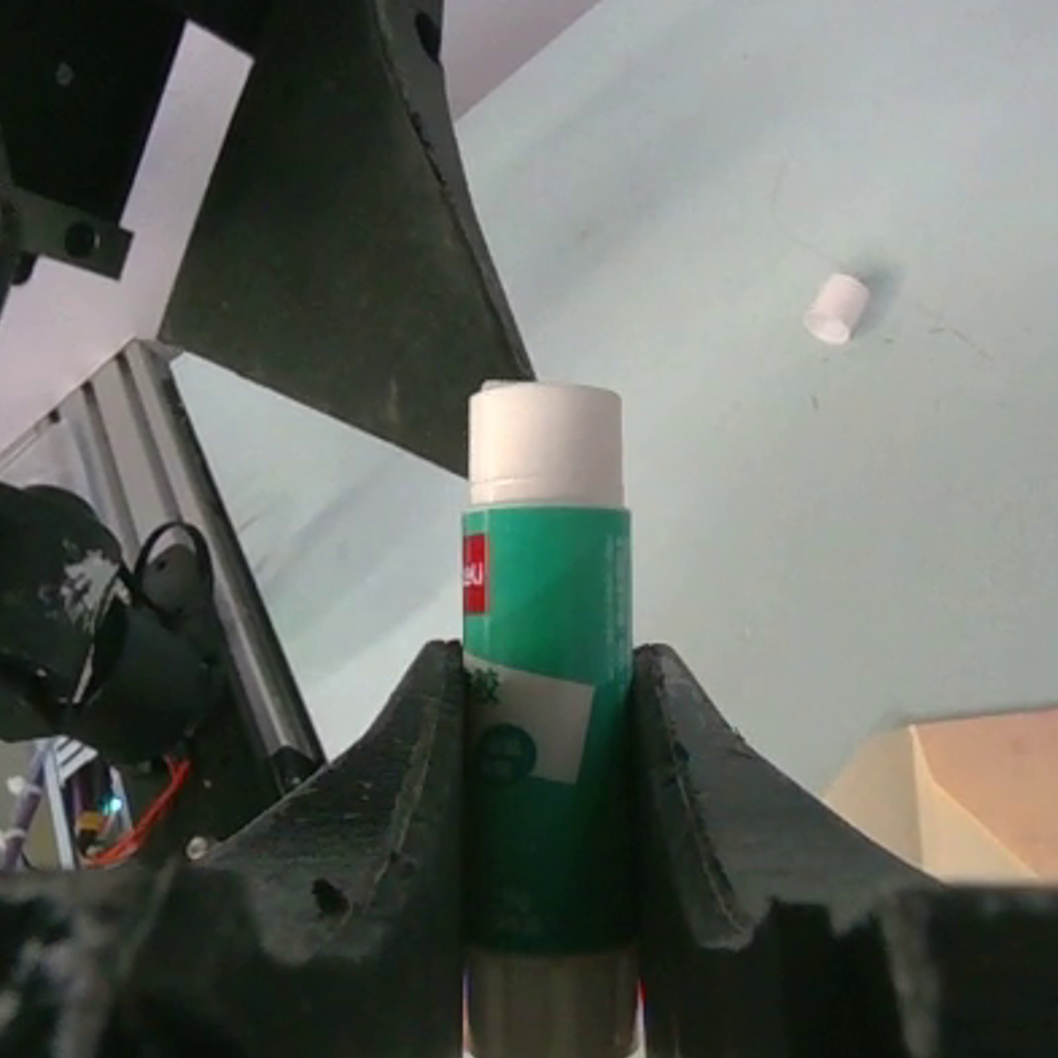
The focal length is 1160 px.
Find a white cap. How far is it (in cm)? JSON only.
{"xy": [545, 429], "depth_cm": 12.5}
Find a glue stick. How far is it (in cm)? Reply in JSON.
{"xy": [545, 523], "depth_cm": 12.3}
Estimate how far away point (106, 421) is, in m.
0.718
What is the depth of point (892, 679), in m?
0.389
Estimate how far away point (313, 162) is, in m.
0.179
